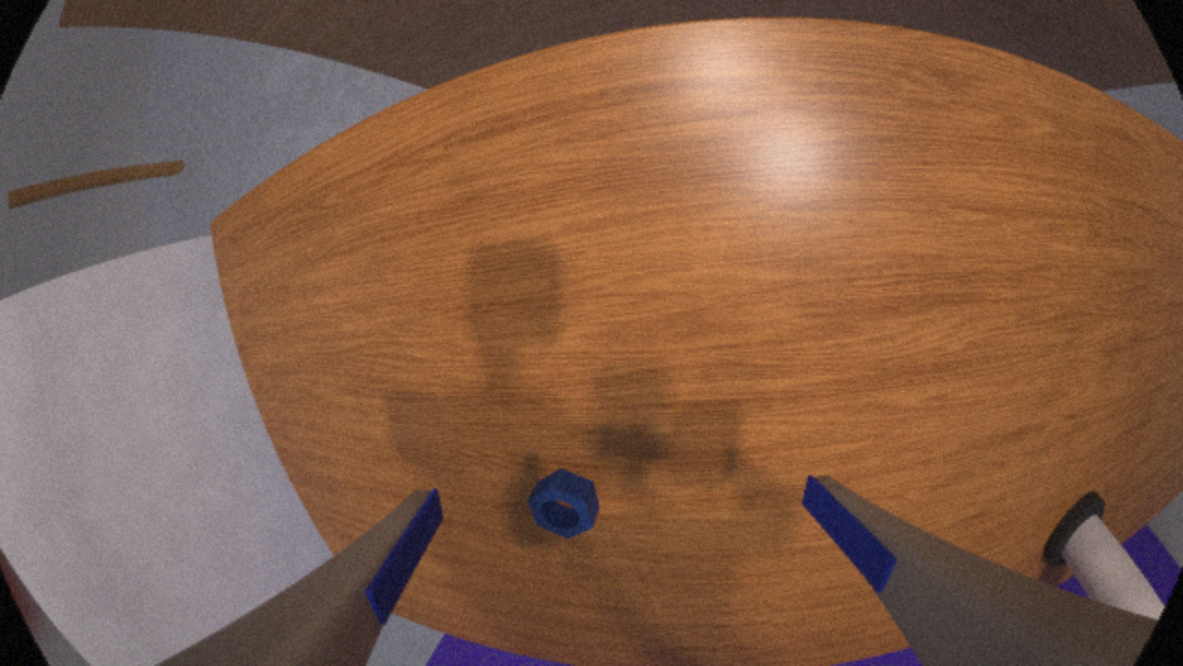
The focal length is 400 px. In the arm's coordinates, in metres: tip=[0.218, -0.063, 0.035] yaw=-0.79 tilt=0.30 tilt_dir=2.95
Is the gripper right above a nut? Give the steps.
Nut: pixel (559, 513)
Spot straight below the gripper: (662, 352)
Gap right in the picture ≈ -0.060 m
Gap up in the picture ≈ -0.116 m
Picture right, in the arm's axes = (cos(yaw), sin(yaw)) = (cos(-0.79), sin(-0.79)) = (0.704, -0.710)
Picture up, in the arm's axes = (-sin(yaw), cos(yaw)) = (0.710, 0.704)
Move = gap right × picture right + gap up × picture up = -0.060 × (0.704, -0.710) + (-0.116) × (0.710, 0.704) = (-0.125, -0.039) m
Goal = tip + move = (0.218, -0.063) + (-0.125, -0.039) = (0.093, -0.102) m
Distance to move = √((-0.125)² + (-0.039)²) = 0.131 m
Lined up (within 0.02 m)? 0.131 ≥ 0.02, so no
